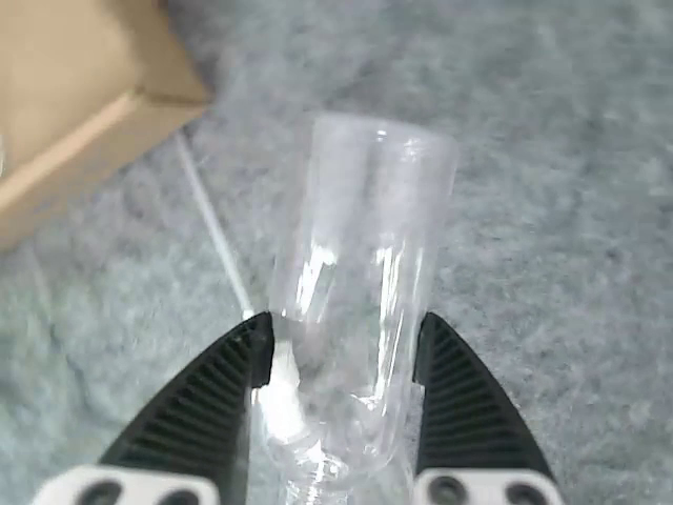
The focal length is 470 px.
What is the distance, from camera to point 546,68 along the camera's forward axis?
0.540ft

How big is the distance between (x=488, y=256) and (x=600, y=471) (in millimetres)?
101

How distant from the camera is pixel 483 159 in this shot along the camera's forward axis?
17.3 cm

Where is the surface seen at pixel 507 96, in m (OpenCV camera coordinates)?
(0.057, -0.056, 0.168)

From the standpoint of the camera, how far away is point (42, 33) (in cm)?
18.3

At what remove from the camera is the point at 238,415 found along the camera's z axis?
95mm

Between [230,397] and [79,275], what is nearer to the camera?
[230,397]

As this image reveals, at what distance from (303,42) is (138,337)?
5.48 inches

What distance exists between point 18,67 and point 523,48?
7.56 inches

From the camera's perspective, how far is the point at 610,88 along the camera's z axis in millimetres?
163

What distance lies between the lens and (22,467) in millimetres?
228

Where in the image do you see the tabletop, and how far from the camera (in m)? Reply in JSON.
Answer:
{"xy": [547, 158], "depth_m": 0.170}

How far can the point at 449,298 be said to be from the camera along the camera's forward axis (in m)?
0.184

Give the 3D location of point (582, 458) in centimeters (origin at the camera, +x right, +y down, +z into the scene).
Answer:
(9.5, 8.2, 19.2)

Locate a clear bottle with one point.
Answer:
(363, 231)

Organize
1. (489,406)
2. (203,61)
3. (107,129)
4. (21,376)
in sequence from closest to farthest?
1. (489,406)
2. (107,129)
3. (203,61)
4. (21,376)

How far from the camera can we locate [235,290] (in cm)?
19.6

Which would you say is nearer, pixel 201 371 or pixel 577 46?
pixel 201 371

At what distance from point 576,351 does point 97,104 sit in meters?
0.209
